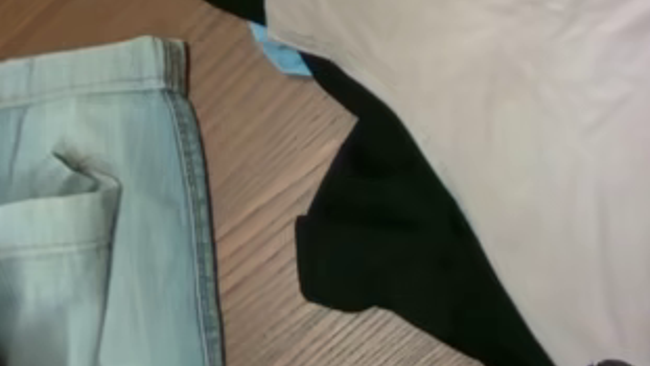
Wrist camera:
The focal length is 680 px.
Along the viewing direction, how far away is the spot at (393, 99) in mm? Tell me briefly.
The spot at (393, 99) sits 358 mm from the camera.
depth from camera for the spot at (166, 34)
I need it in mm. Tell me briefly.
The estimated depth of the spot at (166, 34) from the camera is 433 mm.
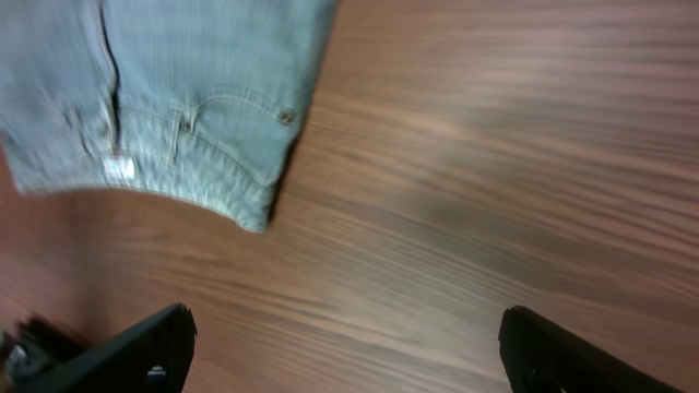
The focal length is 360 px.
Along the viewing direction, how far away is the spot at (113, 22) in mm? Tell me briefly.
The spot at (113, 22) sits 319 mm from the camera.
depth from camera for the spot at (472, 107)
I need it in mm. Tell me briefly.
The estimated depth of the spot at (472, 107) from the camera is 218 mm.
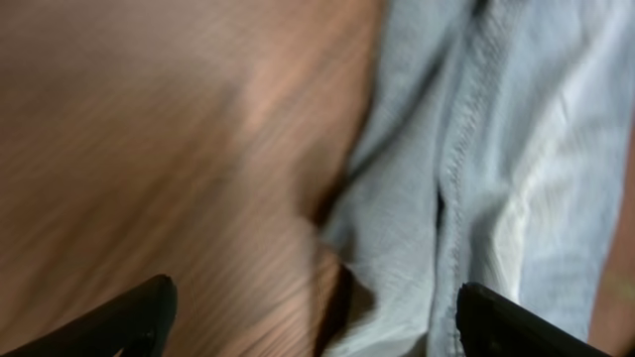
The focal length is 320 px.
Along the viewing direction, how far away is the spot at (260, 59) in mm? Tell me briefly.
The spot at (260, 59) sits 174 mm from the camera.
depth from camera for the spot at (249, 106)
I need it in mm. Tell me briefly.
The estimated depth of the spot at (249, 106) from the camera is 178 mm.
